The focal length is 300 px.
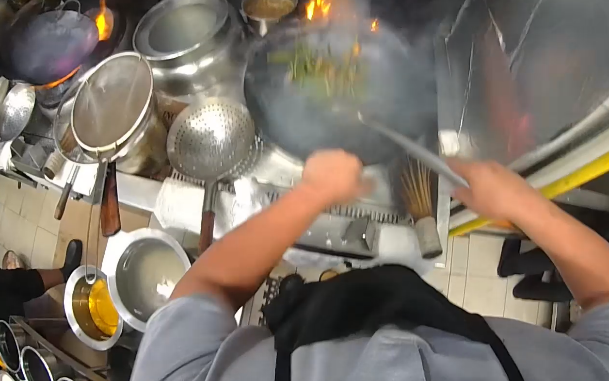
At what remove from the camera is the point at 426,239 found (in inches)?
23.79

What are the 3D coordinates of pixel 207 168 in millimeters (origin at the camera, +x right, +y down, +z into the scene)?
(-256, -56, 755)

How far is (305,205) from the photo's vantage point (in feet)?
1.36

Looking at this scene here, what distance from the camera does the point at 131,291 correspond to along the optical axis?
72.3 cm

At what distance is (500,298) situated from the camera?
4.200ft

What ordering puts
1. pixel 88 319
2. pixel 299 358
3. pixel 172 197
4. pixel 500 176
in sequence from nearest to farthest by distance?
pixel 299 358 < pixel 500 176 < pixel 172 197 < pixel 88 319

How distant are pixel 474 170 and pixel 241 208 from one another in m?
0.45

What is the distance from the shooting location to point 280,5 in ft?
2.74

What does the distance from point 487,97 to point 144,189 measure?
2.912 feet

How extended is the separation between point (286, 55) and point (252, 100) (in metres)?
0.15

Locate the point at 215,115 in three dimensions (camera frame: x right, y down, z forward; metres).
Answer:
(-0.244, -0.200, 0.771)

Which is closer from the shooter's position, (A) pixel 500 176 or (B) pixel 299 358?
(B) pixel 299 358

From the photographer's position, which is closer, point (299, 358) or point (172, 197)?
point (299, 358)

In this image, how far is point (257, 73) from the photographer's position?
615 mm

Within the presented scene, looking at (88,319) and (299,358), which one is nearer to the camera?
(299,358)

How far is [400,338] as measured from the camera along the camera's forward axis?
0.23 meters

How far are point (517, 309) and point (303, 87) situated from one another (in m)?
1.62

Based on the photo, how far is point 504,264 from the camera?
1.32 m

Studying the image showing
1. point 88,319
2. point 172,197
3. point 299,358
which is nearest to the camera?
point 299,358

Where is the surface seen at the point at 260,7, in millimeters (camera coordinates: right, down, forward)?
(-159, -604, 852)

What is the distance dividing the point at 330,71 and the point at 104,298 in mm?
1018

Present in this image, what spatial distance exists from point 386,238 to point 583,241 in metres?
0.44

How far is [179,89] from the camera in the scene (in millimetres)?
848
